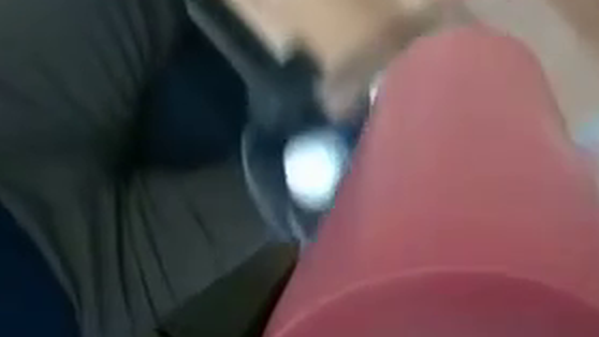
the surface at (166, 159) distance from viewpoint: 0.735 metres
the surface at (174, 316) distance to camera: 0.079 metres
the surface at (320, 157) distance to camera: 0.334 metres
farthest of the surface at (368, 260) and the surface at (46, 202): the surface at (46, 202)
the surface at (572, 198) observed depth: 0.084 metres
